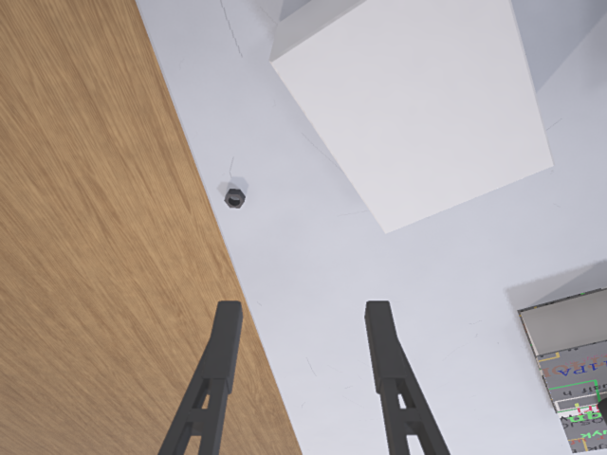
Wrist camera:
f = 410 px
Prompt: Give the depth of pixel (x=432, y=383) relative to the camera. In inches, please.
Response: around 14.1 in

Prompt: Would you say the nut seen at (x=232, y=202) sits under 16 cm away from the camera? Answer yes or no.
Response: no

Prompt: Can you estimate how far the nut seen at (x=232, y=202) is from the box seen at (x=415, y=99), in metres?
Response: around 0.118 m

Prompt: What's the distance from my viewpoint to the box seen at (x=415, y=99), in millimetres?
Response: around 141 mm

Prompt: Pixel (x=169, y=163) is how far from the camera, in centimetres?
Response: around 121.0 cm

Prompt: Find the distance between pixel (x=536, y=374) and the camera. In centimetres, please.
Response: around 34.3 cm

